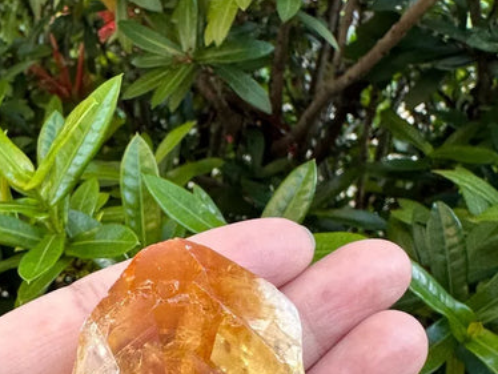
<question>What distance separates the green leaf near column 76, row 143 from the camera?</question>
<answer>41.8 cm</answer>
